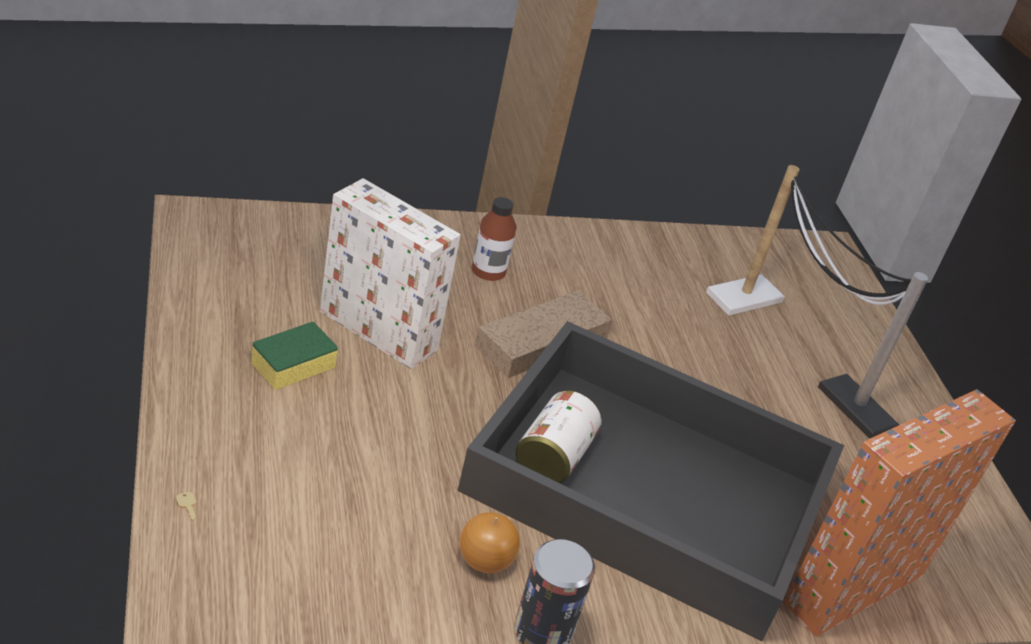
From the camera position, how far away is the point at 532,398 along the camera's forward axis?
5.409ft

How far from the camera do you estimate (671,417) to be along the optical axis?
5.604 ft

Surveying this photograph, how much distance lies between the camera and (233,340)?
5.494 ft

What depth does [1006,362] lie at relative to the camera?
3.522 meters

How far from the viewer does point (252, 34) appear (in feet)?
13.693

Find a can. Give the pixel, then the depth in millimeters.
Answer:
(560, 435), 1537 millimeters

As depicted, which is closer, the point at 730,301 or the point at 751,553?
the point at 751,553

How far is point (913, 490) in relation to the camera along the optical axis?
1347mm

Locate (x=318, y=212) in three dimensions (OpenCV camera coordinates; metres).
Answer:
(-0.303, -0.169, 1.936)

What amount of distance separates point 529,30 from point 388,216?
1562 millimetres

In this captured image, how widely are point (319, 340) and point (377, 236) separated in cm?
16.0

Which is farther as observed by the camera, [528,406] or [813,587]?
[528,406]

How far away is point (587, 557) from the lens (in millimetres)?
1332

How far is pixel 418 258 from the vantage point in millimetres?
1592

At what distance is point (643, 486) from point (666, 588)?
0.167 m

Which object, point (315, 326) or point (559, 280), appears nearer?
point (315, 326)

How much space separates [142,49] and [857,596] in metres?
3.178

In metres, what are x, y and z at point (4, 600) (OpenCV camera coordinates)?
(-0.944, 0.516, 2.326)
